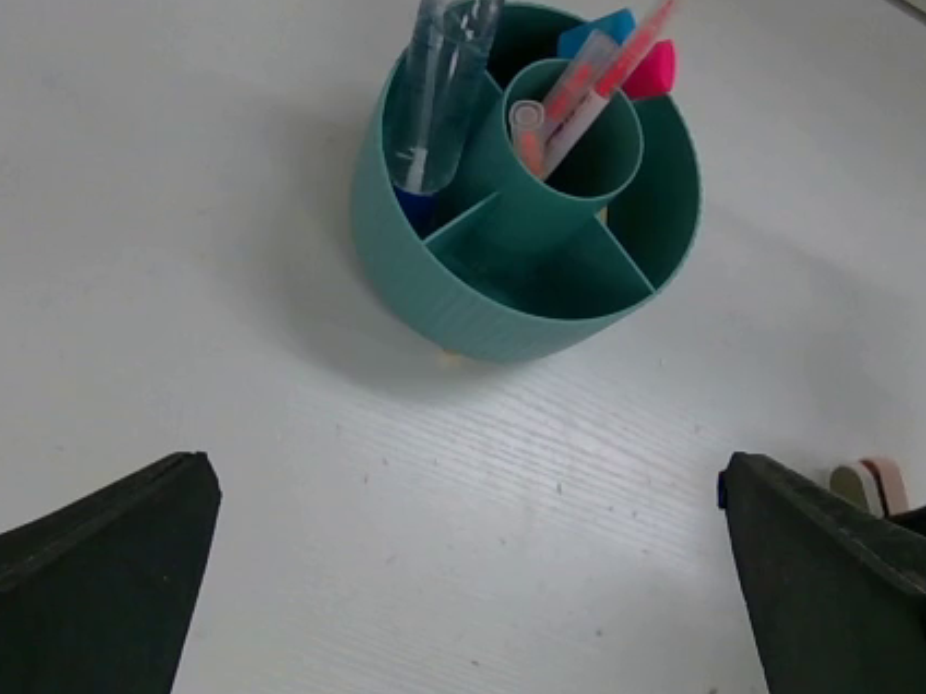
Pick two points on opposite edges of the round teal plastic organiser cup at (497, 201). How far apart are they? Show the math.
Real size ≈ 15.8 cm
Opposite edges: (369, 279), (668, 99)
Size in pixels = √((668 − 369)² + (279 − 99)²) = 349 px
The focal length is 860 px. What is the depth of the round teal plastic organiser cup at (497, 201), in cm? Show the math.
Depth = focal length × real size / size in pixels = 860 × 15.8 / 349 = 38.9 cm
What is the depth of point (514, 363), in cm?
40.4
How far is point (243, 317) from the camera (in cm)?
39.4
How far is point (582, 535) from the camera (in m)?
0.43
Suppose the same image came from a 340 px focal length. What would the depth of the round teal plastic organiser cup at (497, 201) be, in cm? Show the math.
Depth = focal length × real size / size in pixels = 340 × 15.8 / 349 = 15.4 cm
